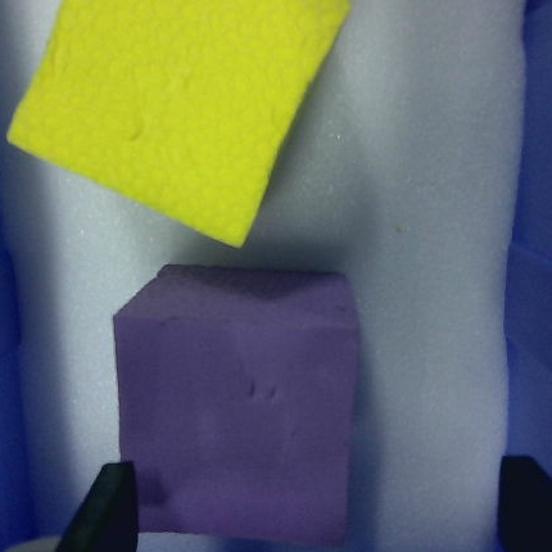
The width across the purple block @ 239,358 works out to 5.8 cm.
